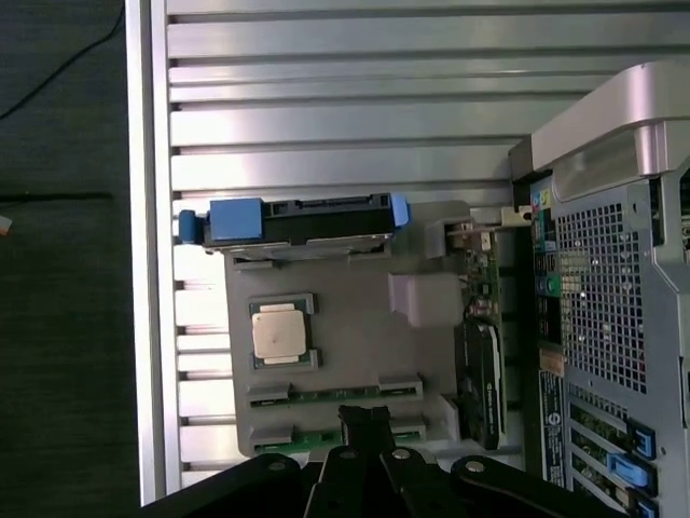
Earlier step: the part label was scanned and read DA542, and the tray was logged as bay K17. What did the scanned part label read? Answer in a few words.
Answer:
It read DA542.
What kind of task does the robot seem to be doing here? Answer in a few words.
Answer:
Assembling or dismantling a computer
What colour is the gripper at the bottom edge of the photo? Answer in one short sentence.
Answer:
The gripper is black.
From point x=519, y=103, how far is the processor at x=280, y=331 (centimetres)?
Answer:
29.5 centimeters.
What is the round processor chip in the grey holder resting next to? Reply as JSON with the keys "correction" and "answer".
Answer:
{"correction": "The processor chip is square-shaped, not round.", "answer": "It sits near long green circuit sticks held in grey slots."}
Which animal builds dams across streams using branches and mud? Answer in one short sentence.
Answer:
Beavers build dams out of branches and mud.
